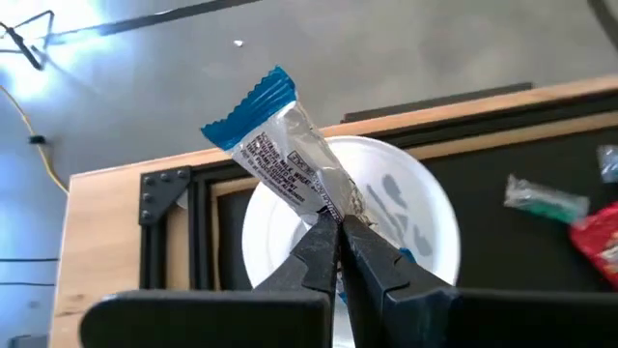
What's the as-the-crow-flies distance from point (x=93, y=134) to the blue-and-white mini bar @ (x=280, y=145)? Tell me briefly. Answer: From point (x=93, y=134) to the blue-and-white mini bar @ (x=280, y=145) it is 178.7 centimetres.
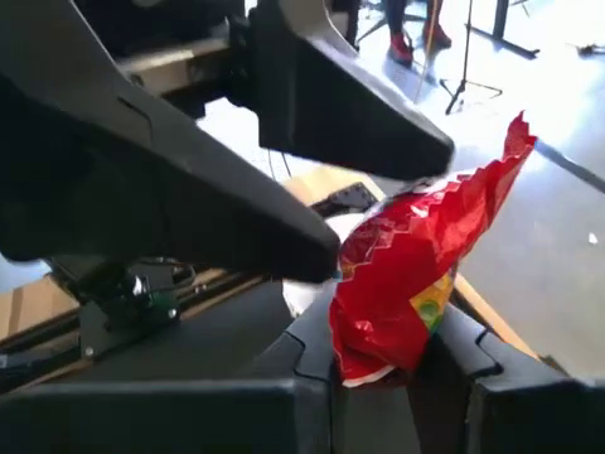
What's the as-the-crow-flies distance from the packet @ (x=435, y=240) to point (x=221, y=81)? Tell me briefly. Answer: From the packet @ (x=435, y=240) to point (x=221, y=81) it is 9.9 centimetres.
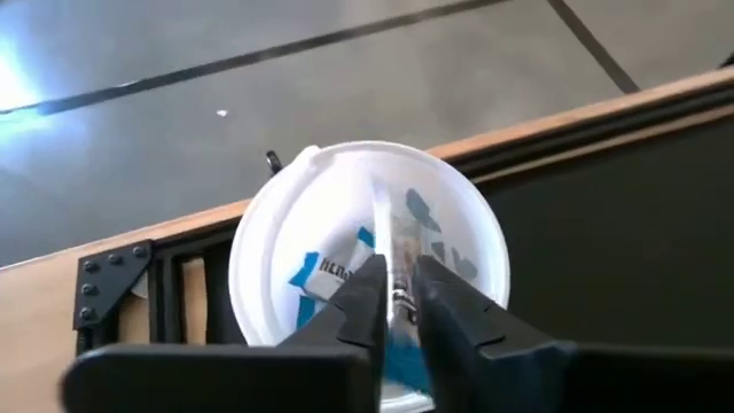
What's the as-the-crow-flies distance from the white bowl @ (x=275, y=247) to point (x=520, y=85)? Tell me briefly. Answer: From the white bowl @ (x=275, y=247) to point (x=520, y=85) it is 157.7 centimetres.
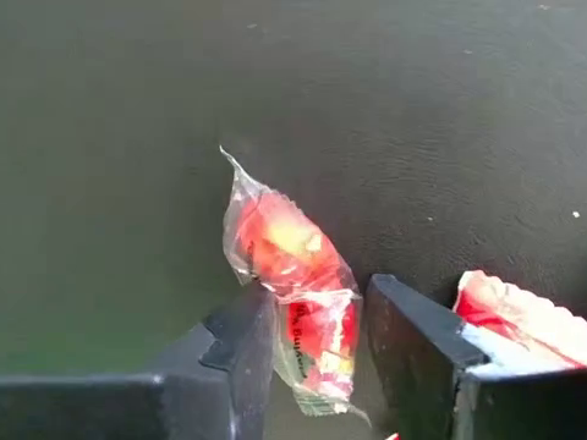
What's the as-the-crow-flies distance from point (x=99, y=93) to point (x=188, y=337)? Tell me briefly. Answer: From point (x=99, y=93) to point (x=188, y=337) it is 6.1 centimetres.
